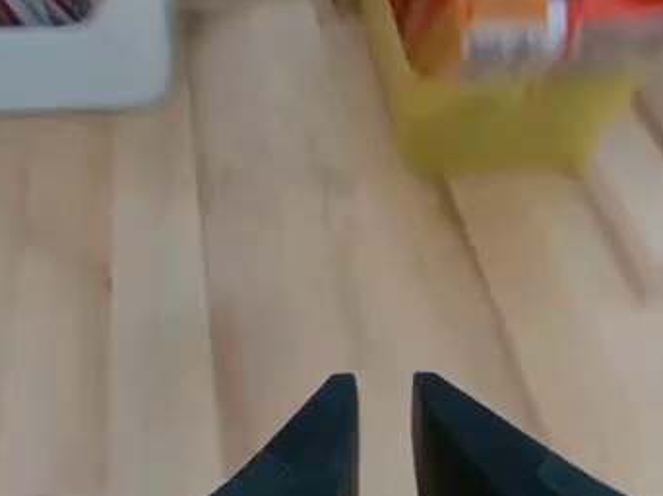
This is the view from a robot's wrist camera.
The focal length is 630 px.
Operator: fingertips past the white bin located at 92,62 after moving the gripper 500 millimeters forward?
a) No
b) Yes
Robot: b)
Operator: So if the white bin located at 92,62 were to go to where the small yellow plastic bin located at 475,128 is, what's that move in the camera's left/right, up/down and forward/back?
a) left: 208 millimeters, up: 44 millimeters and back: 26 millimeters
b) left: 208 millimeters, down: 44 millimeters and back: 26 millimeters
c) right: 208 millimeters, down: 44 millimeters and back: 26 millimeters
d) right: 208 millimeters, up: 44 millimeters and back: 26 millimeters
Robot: c)
